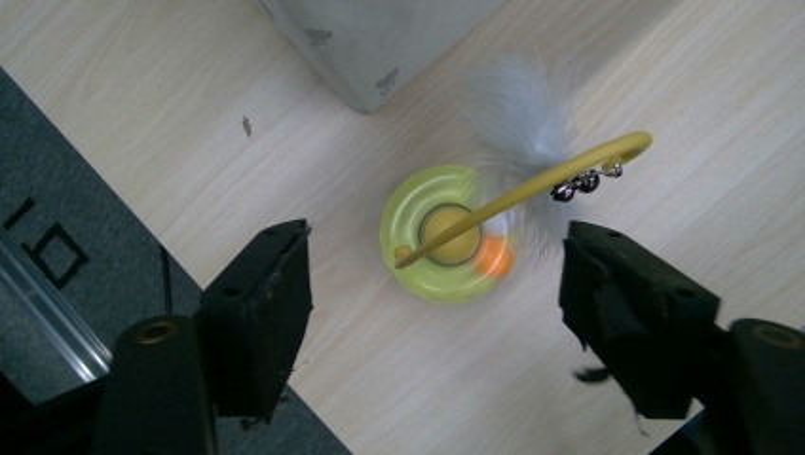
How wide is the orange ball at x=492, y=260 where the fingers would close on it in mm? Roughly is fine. 25 mm
